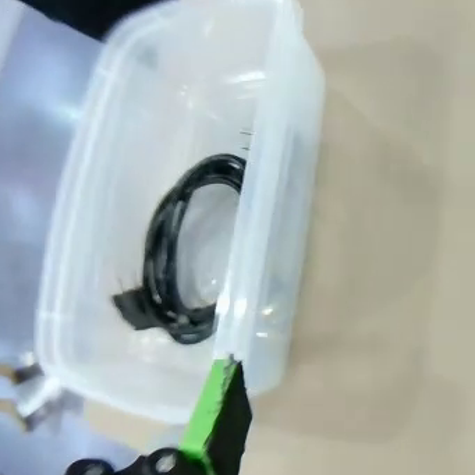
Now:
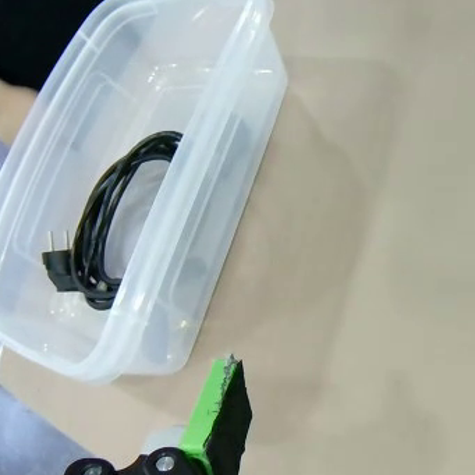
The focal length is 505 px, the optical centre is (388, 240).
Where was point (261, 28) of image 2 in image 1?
[295, 34]
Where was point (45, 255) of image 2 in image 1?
[115, 298]
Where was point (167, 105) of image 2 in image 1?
[206, 125]
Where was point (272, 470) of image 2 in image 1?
[387, 464]
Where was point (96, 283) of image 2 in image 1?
[177, 317]
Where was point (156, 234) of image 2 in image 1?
[241, 270]
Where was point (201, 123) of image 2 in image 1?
[260, 148]
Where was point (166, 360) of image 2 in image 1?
[263, 377]
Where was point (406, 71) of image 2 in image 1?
[443, 49]
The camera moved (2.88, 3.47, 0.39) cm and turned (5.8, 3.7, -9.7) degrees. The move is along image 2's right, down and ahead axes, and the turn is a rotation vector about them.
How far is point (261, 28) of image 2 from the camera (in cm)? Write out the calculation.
In image 1: (295, 34)
Lens distortion: too large to triangulate
Estimated depth ≈ 35.4 cm
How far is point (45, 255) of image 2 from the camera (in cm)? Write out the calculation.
In image 1: (115, 298)
Lens distortion: too large to triangulate
Estimated depth ≈ 38.0 cm
